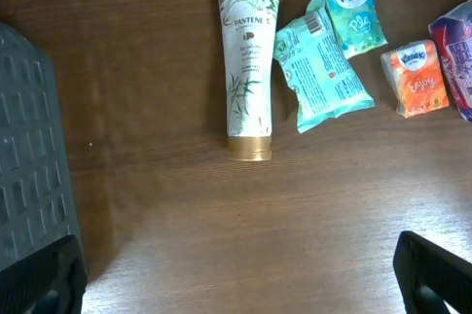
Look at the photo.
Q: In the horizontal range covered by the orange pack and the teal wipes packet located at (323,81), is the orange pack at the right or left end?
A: right
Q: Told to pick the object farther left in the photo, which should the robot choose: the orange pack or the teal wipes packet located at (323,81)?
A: the teal wipes packet
